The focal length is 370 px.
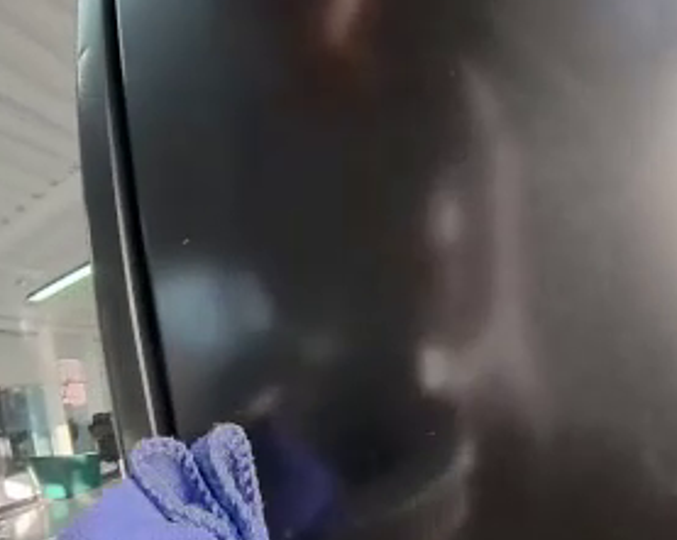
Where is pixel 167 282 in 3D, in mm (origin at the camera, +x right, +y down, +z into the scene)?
(-56, 2, 117)

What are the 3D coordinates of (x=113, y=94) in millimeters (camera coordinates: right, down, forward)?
(-84, -79, 138)

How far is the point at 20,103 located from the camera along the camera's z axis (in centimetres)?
184.7

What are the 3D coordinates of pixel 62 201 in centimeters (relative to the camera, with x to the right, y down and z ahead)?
(-214.4, -72.8, 260.8)

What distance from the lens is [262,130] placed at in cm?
12.4

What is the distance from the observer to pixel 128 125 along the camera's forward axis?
13.0cm

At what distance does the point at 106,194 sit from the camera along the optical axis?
0.126 metres

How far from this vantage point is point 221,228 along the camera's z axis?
0.394ft

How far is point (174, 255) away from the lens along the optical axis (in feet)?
0.387

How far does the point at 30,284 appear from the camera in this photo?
3589 mm

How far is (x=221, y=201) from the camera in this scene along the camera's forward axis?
0.121m

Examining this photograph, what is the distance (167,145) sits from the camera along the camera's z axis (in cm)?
12.6

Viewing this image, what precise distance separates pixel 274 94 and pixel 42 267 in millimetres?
4620
